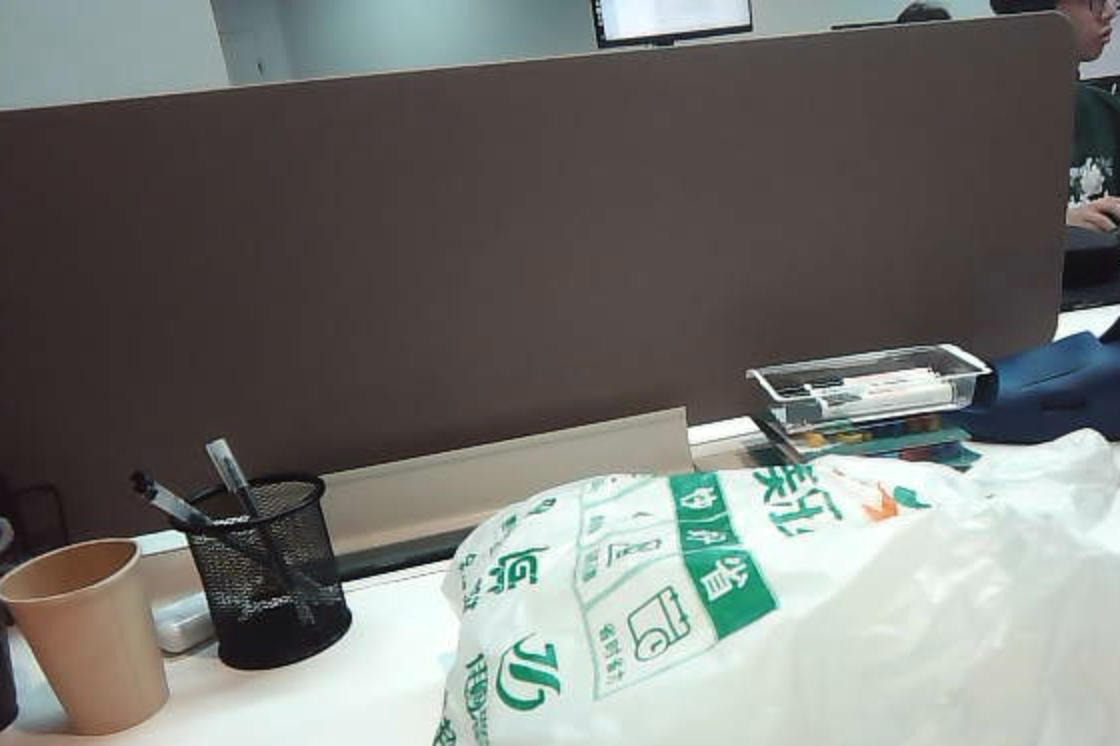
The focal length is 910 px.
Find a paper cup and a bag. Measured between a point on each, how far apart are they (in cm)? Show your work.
Paper cup: at (77, 605), depth ≈ 48.2 cm
Bag: at (851, 705), depth ≈ 27.1 cm
Gap in the image plane ≈ 36.0 cm
Depth gap = 48.2 - 27.1 = 21.1 cm
Distance = sqrt(gap in the image plane^2 + depth gap^2) = sqrt(36.0^2 + 21.1^2) = 41.7 cm
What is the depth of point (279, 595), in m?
0.570
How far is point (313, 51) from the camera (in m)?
4.477
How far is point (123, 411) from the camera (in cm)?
69.8
